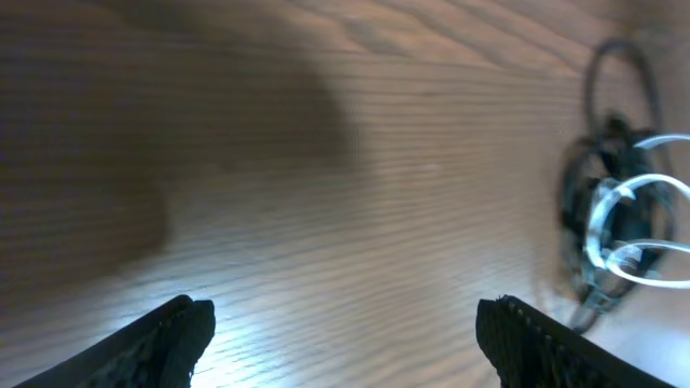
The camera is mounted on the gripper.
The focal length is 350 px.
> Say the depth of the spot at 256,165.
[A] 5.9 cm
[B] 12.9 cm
B
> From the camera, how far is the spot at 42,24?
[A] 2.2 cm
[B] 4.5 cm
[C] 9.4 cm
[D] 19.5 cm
C
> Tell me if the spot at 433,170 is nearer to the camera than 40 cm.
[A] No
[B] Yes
B
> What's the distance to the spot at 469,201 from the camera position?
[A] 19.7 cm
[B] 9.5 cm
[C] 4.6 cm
A
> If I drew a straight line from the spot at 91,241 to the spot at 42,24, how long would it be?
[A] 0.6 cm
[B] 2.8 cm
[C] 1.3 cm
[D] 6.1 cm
D
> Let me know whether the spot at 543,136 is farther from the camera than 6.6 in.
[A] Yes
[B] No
A
